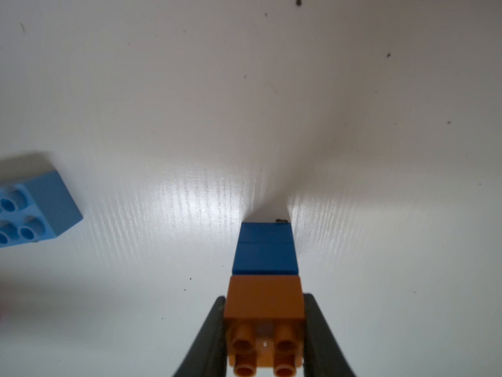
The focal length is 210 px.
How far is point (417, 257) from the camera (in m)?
0.145
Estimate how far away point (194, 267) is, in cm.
14.8
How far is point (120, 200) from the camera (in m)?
0.130
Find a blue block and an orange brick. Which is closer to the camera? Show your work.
Blue block: at (21, 211), depth ~ 11.4 cm
Orange brick: at (263, 306), depth ~ 7.8 cm
Comparison: 7.8 < 11.4
Answer: orange brick
